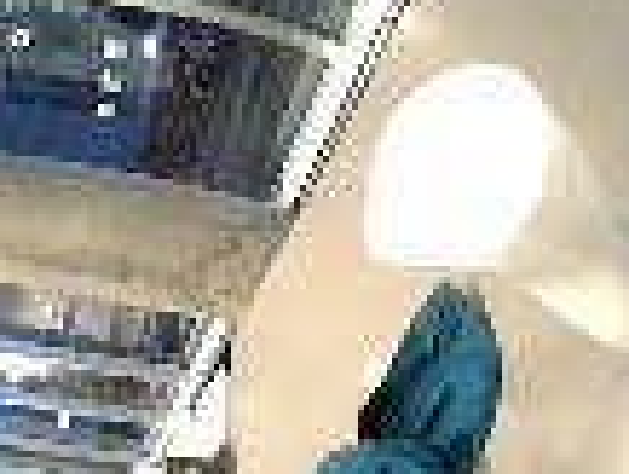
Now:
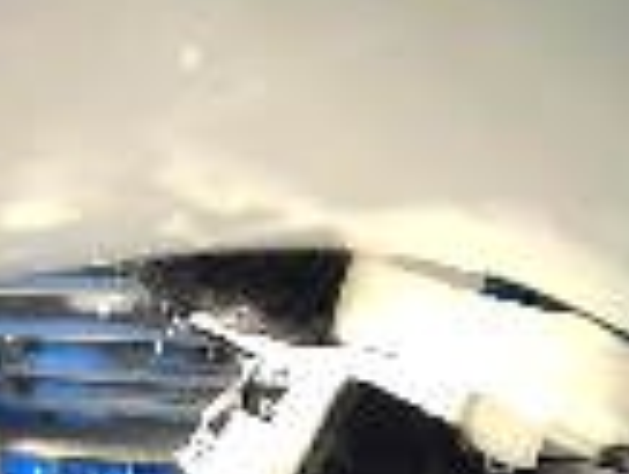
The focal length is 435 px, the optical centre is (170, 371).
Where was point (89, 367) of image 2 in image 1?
out of view
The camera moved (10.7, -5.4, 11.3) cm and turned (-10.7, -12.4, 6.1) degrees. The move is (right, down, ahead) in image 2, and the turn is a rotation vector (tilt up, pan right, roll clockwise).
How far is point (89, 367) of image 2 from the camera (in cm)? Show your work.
In image 1: out of view, so can't triangulate
Estimated depth ≈ 538.4 cm
